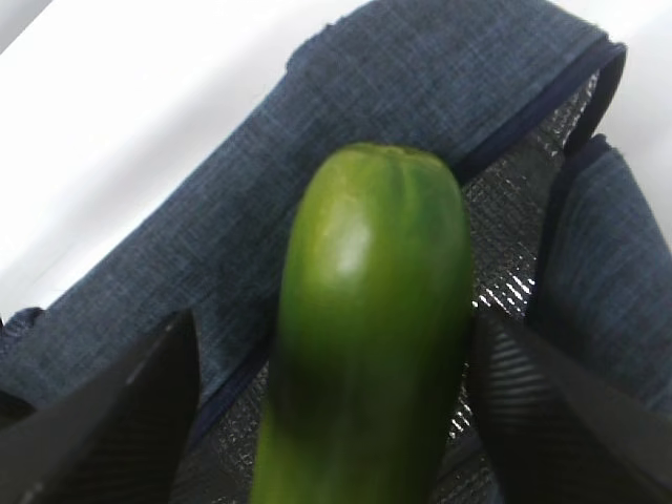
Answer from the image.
I want to point straight at the cucumber near [368, 314]. In my camera view, up or down?
up
